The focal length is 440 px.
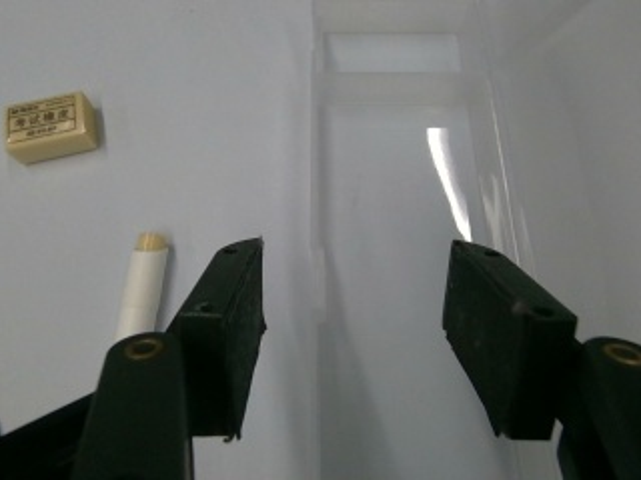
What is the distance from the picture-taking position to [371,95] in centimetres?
19.5

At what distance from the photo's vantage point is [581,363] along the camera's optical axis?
0.223 ft

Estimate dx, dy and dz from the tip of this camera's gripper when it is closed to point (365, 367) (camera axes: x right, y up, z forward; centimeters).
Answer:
(0.9, -3.9, 4.3)

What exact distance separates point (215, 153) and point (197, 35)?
6.7 centimetres

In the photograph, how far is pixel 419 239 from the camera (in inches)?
6.75

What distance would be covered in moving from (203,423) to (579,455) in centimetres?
5.9

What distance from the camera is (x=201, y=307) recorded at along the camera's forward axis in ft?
0.240

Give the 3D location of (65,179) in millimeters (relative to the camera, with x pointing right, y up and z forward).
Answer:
(-108, 26, 181)

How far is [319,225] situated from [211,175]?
5.1 cm

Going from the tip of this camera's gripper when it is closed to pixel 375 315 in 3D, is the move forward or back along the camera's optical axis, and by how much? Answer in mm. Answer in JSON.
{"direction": "forward", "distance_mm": 49}

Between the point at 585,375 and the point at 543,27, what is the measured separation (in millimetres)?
200

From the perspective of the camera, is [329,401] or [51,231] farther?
[51,231]

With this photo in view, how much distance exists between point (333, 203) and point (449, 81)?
81mm

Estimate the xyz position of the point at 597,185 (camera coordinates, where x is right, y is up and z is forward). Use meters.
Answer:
(0.114, 0.023, 0.180)

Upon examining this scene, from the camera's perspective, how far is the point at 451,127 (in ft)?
0.620

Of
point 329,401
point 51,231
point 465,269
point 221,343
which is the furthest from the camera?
point 51,231

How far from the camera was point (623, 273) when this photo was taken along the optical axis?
0.547 ft

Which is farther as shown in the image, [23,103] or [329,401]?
[23,103]

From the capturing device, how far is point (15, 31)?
208mm

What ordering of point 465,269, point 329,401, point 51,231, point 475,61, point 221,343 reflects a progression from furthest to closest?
point 475,61, point 51,231, point 329,401, point 465,269, point 221,343

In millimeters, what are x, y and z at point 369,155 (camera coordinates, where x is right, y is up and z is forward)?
(21, 36, 184)

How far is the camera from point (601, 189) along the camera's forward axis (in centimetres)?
17.9

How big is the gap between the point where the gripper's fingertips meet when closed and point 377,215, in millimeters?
66

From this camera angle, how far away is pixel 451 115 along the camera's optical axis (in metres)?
0.191

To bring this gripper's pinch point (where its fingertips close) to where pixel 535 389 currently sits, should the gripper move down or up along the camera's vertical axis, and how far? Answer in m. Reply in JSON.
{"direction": "down", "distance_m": 0.018}

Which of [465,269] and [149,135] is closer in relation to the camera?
[465,269]
